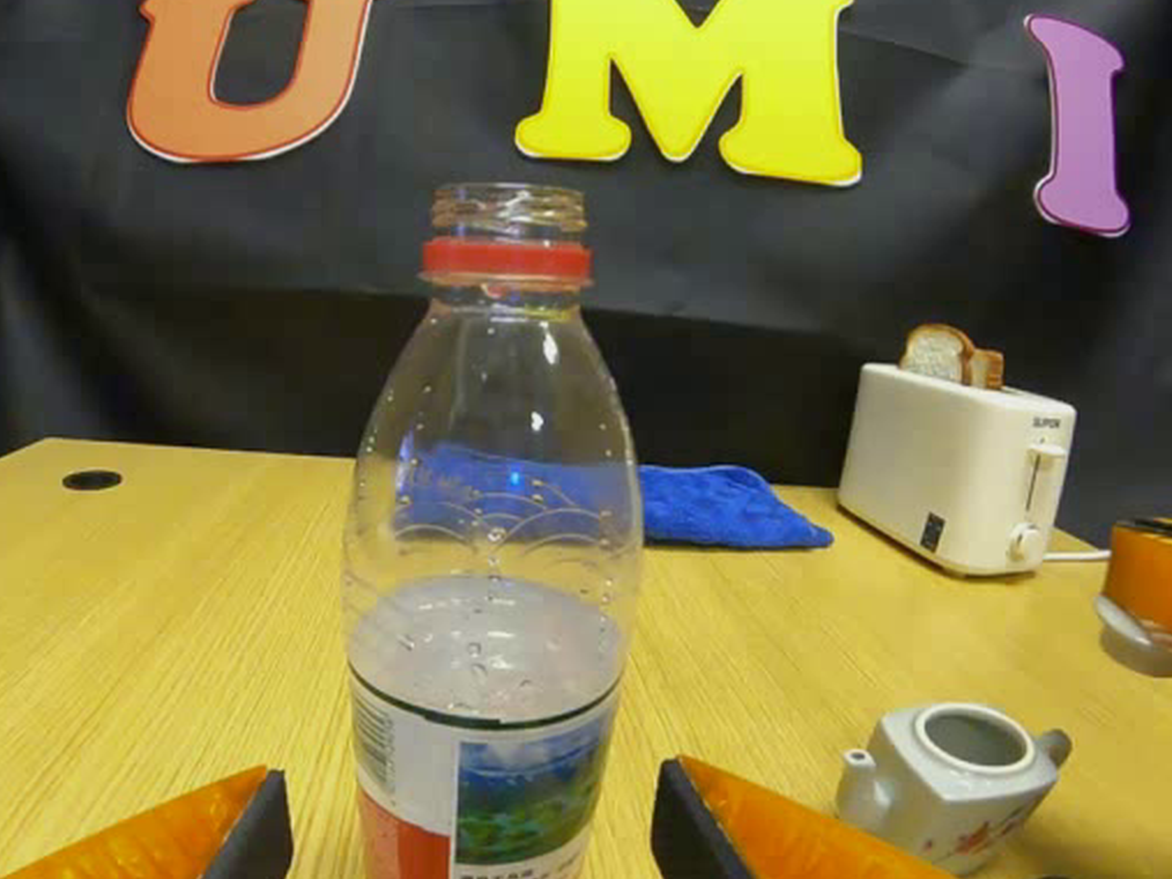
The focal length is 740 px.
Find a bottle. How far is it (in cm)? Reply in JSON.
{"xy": [493, 528], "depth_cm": 11.4}
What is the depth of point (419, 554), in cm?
11.7
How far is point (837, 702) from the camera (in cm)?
31.1
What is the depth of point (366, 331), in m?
0.67
